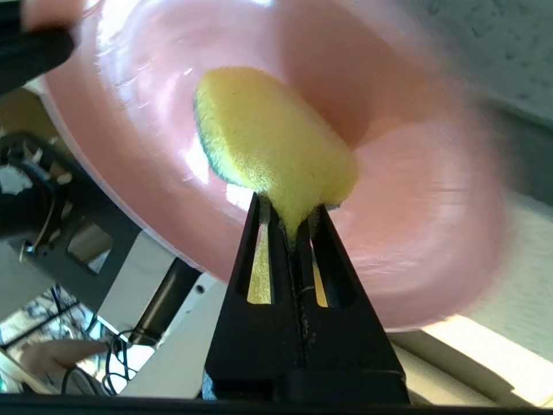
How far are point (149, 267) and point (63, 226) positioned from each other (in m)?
0.13

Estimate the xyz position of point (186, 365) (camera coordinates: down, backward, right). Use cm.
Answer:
(11.6, -27.0, -6.6)

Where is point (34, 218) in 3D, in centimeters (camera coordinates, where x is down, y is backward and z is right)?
(1.2, -40.5, -27.6)

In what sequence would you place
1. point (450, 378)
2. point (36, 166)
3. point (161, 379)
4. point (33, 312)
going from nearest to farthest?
point (161, 379) < point (36, 166) < point (450, 378) < point (33, 312)

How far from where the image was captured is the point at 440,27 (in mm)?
392

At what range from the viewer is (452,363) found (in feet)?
4.36

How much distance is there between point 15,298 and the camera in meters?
1.45

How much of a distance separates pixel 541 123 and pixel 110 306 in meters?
0.51

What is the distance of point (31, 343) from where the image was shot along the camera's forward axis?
164.2cm

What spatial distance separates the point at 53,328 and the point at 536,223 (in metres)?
2.07

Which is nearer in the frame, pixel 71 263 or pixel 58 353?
pixel 71 263

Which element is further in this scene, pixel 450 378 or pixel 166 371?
pixel 450 378

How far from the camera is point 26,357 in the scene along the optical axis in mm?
1544

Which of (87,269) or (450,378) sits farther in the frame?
(450,378)

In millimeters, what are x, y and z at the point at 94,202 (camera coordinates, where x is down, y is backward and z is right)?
(-7, -419, -212)

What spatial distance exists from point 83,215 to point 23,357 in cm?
155.7

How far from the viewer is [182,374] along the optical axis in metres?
0.26

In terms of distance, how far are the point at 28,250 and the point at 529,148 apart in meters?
0.56

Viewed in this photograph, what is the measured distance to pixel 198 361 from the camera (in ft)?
0.93

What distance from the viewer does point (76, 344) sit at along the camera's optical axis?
1669 millimetres

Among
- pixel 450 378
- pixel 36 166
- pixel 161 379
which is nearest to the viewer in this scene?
pixel 161 379

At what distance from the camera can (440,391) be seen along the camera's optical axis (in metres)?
1.27

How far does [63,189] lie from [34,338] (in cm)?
170.2
